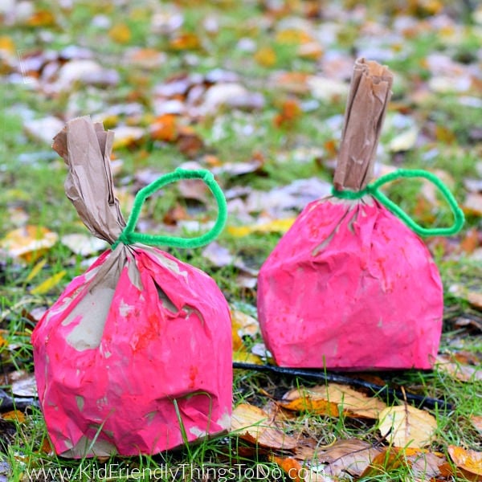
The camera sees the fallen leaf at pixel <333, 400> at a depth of 31.7 inches.
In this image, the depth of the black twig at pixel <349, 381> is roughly 32.5 inches.
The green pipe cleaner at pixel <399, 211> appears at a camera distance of 33.7 inches.
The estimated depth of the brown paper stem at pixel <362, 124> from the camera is 32.1 inches.
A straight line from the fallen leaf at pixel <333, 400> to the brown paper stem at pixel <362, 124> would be 7.6 inches long.
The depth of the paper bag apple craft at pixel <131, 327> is 28.0 inches.
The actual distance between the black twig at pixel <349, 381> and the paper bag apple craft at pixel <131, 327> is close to 7.4 inches.
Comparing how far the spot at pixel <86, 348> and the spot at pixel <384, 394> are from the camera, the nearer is the spot at pixel <86, 348>.
